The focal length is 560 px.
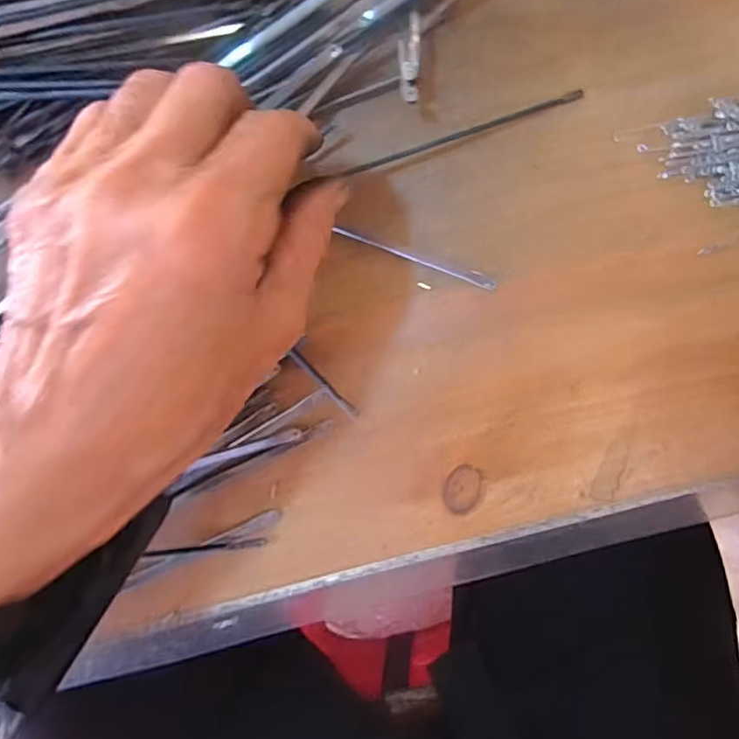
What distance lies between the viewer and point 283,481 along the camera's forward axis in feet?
0.86

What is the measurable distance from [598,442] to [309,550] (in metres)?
0.13

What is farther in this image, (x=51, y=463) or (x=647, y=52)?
(x=647, y=52)

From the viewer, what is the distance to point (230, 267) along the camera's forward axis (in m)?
0.15

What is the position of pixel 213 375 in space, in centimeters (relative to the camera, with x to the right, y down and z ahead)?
(-4.0, 0.0, 16.6)

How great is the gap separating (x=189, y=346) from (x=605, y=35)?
0.723ft

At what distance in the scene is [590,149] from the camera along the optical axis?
8.89 inches

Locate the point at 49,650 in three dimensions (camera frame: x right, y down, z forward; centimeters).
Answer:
(-9.5, 8.3, 21.3)

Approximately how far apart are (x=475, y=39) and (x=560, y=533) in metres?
0.23

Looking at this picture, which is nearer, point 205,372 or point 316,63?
point 205,372

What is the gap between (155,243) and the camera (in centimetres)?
14.2

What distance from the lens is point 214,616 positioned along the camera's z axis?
0.27 m

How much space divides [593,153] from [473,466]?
149 mm

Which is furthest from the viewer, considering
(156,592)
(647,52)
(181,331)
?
(156,592)

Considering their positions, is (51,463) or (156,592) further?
(156,592)

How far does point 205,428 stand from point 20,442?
0.04 meters

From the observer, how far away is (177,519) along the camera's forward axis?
0.888ft

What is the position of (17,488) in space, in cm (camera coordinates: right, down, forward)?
(-8.3, 2.6, 16.3)

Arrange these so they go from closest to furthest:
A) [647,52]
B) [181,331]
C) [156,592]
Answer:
1. [181,331]
2. [647,52]
3. [156,592]

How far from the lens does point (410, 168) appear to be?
0.24m

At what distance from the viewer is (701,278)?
0.721 feet

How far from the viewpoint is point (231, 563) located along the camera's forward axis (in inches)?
10.59

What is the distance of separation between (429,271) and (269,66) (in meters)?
0.11
